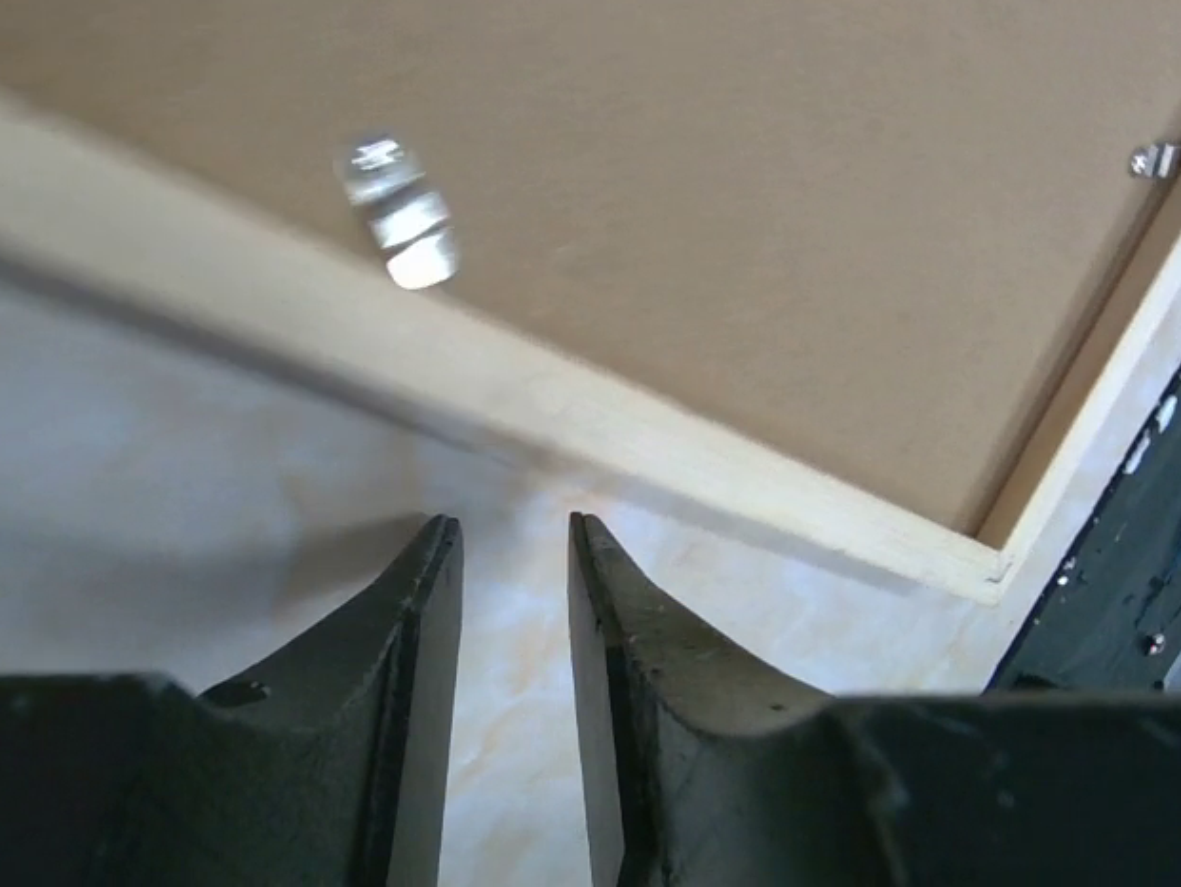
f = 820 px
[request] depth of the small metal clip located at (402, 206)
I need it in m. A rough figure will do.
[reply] Maybe 0.12 m.
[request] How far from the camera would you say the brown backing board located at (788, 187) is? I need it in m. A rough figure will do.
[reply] I'd estimate 0.16 m.
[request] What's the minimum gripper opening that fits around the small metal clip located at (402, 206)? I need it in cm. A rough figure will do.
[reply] Close to 1 cm.
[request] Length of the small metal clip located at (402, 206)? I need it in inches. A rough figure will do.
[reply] 1 in.
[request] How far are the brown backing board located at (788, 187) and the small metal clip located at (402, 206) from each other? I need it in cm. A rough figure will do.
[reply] Just about 8 cm.
